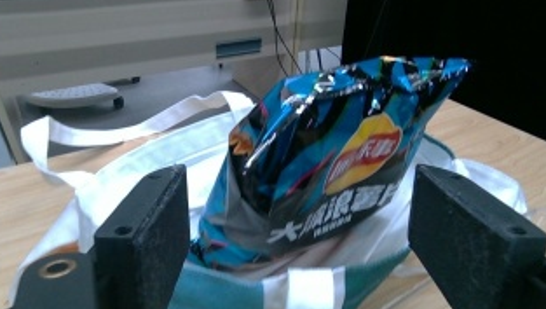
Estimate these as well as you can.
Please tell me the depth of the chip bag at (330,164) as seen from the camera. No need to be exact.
Around 210 millimeters.
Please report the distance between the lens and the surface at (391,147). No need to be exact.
Around 235 millimeters.
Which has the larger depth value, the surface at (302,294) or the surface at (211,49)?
The surface at (211,49).
